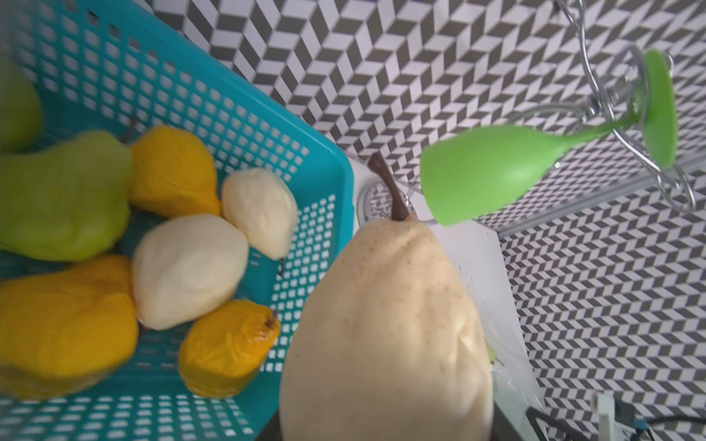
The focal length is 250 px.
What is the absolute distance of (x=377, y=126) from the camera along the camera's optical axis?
42.4 cm

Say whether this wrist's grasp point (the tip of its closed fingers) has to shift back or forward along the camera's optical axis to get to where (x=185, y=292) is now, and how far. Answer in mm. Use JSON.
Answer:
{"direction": "forward", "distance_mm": 82}

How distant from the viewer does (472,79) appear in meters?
0.368

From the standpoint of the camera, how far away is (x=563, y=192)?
0.687 meters

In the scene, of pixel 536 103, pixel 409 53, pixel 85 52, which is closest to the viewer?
pixel 85 52

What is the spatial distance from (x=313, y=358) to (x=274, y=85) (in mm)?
362

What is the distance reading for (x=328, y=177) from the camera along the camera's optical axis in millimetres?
282

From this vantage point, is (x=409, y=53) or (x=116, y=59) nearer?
(x=116, y=59)

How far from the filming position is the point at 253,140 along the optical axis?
259 millimetres

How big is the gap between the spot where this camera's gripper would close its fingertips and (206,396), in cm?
16.1

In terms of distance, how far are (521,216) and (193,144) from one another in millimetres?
874

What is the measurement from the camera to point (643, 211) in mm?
636

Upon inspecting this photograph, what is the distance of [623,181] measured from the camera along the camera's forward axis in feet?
2.166

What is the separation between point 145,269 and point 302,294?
12.3cm

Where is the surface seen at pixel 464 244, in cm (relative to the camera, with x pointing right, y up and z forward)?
(27.9, -4.0, 70.4)

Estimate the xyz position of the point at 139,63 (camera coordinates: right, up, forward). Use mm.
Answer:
(-180, 124, 196)

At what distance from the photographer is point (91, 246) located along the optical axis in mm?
161

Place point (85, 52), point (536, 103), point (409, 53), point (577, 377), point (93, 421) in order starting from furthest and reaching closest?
point (577, 377), point (536, 103), point (409, 53), point (85, 52), point (93, 421)

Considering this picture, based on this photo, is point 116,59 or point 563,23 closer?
point 116,59

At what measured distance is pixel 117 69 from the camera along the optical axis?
0.649 feet

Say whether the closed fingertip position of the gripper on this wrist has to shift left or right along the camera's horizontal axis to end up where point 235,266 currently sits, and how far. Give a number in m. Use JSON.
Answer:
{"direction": "left", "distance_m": 0.109}

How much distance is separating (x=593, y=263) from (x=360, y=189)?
0.703 m

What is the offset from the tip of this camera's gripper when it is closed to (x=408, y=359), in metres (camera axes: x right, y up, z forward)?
(0.011, 0.019, -0.032)

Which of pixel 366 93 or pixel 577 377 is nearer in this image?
pixel 366 93

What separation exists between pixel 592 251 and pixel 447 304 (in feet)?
2.875

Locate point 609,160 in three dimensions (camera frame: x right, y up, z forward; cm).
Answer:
(56.4, 15.3, 57.2)

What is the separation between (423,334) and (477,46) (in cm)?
38.5
